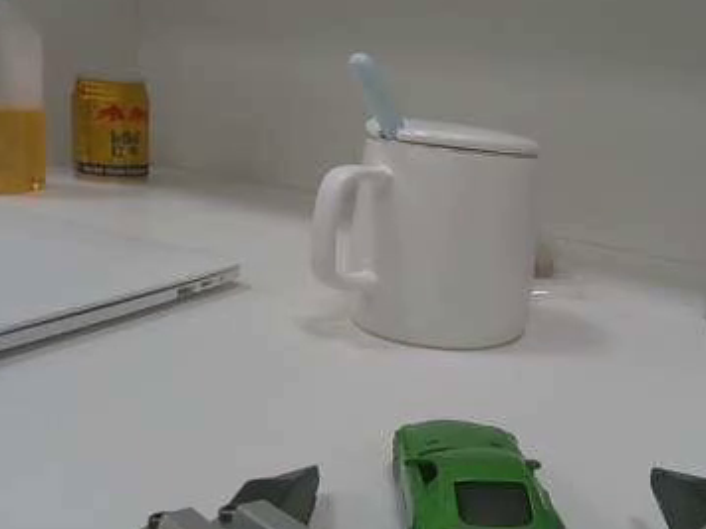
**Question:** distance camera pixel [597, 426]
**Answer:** It's roughly 27.9 cm from the lens.

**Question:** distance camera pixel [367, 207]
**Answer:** It's roughly 35.2 cm from the lens.

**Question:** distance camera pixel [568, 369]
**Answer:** It's roughly 33.6 cm from the lens.

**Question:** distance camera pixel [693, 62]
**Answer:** It's roughly 57.7 cm from the lens.

